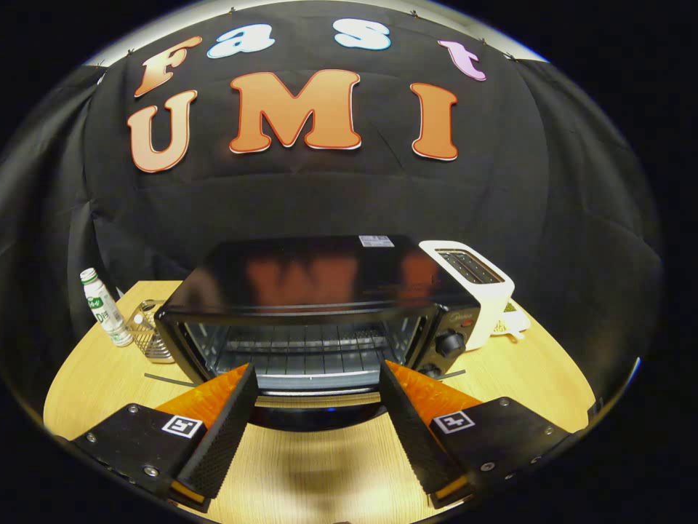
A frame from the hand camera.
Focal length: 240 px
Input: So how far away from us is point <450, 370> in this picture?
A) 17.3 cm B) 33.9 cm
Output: B
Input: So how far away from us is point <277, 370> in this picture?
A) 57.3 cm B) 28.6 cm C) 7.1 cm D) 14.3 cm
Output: B
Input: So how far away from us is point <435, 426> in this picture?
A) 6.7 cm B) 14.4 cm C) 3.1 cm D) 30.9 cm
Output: A
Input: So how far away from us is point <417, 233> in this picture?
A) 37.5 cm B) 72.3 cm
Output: B
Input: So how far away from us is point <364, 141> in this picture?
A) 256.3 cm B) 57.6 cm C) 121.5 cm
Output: B
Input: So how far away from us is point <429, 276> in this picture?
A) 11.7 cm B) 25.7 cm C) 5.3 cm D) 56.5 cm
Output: B
